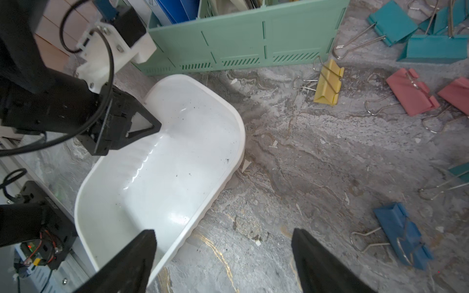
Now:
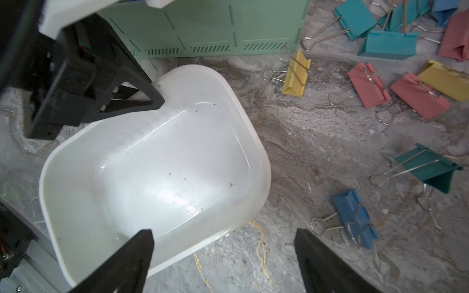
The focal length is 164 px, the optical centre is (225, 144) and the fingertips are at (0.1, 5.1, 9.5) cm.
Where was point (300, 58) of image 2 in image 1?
[333, 67]
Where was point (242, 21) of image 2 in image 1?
[275, 35]
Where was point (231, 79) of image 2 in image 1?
[260, 90]
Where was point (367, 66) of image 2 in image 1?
[409, 72]
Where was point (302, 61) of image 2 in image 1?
[334, 69]
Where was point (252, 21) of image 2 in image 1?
[284, 34]
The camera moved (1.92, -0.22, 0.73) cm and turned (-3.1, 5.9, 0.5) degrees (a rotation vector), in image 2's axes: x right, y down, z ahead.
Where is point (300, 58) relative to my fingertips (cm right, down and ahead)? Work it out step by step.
Same point in image 1: (333, 67)
Lens distortion: small
Corrected for the turn = (333, 67) rotated by (3.1, -5.9, -0.5) degrees = (312, 60)
Disparity in x = 312 − 300 = 12 px
Pixels from centre = 312 − 225 = 87 px
Depth = (focal length × move right − pixels from centre × move ahead) / disparity = (164 × 1.92 − 87 × 0.73) / 12 = (314.88 − 63.51) / 12 = 251.37 / 12 = 20.9 cm
Right of the camera ≈ 9.7 cm
Down from the camera ≈ -10.2 cm
From the fingertips = (right, down, depth) − fingertips = (9.7, -10.2, 20.9) − (0.1, 5.1, 9.5) = (9.6, -15.3, 11.4) cm
Would the fingertips close on that exact spot? no
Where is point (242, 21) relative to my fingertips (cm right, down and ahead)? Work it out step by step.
Same point in image 1: (275, 35)
Lens distortion: small, but non-square pixels can throw off triangulation
Depth ≈ 20.0 cm
Right of the camera ≈ 2.2 cm
Down from the camera ≈ -14.0 cm
From the fingertips = (right, down, depth) − fingertips = (2.2, -14.0, 20.0) − (0.1, 5.1, 9.5) = (2.1, -19.1, 10.5) cm
Would the fingertips close on that exact spot? no
